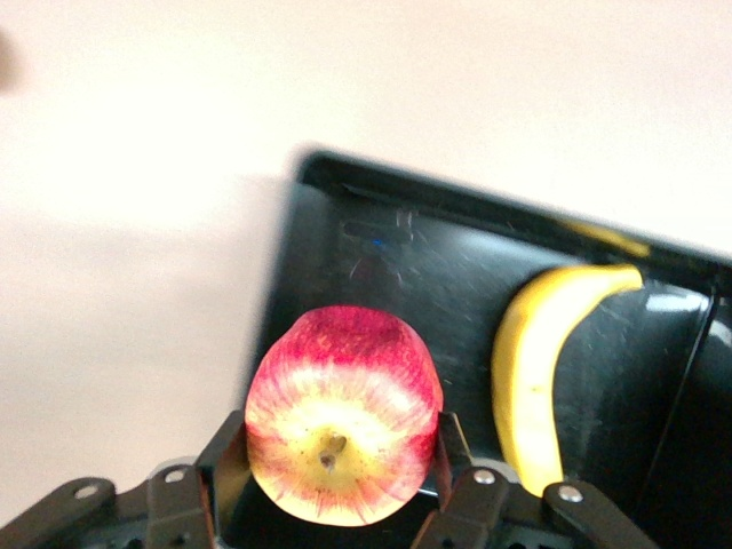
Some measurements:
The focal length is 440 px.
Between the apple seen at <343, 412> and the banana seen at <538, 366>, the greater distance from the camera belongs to the banana.
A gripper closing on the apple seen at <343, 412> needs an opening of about 6.2 centimeters.
